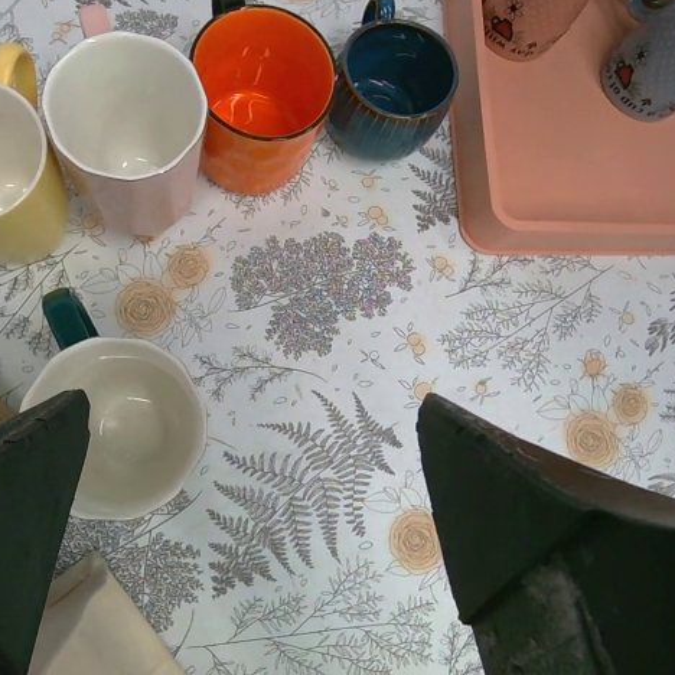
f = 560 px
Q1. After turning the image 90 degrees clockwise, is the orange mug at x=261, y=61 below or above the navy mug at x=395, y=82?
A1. Above.

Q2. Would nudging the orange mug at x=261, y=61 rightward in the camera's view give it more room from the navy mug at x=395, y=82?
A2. No.

